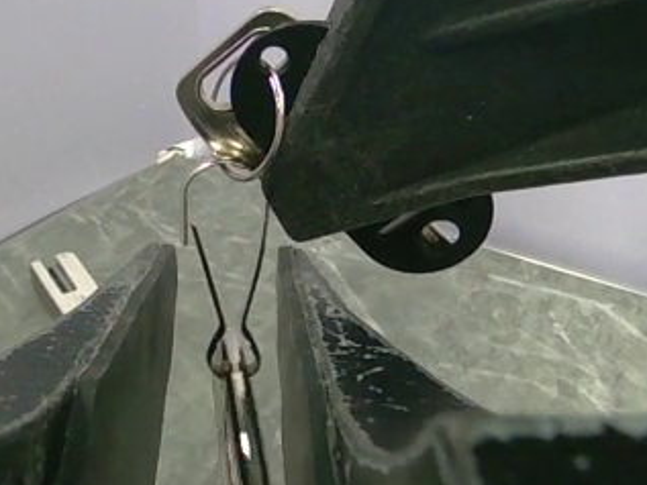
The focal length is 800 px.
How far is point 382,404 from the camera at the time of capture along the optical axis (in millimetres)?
84

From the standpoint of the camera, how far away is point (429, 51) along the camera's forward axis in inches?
3.91

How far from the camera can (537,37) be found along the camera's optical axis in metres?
0.097

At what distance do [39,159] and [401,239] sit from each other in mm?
713

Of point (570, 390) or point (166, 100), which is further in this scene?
point (166, 100)

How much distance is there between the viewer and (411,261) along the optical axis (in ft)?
0.438

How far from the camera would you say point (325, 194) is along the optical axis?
113 mm

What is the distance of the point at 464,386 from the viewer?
591 mm

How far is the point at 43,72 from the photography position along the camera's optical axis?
0.739m

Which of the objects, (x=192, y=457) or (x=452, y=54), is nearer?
(x=452, y=54)

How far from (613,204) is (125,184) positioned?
487 millimetres

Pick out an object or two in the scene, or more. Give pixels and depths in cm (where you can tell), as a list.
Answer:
- black-headed key [280, 78]: 11.1 cm
- keyring [237, 367]

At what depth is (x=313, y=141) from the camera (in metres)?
0.108

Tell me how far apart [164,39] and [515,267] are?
1.463 feet

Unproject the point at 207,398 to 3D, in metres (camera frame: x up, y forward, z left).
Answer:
(-0.110, 0.572, 0.083)

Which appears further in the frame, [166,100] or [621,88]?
[166,100]

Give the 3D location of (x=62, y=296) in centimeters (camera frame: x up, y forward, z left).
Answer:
(-4.3, 62.6, 20.7)

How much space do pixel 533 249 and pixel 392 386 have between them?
2.392 ft
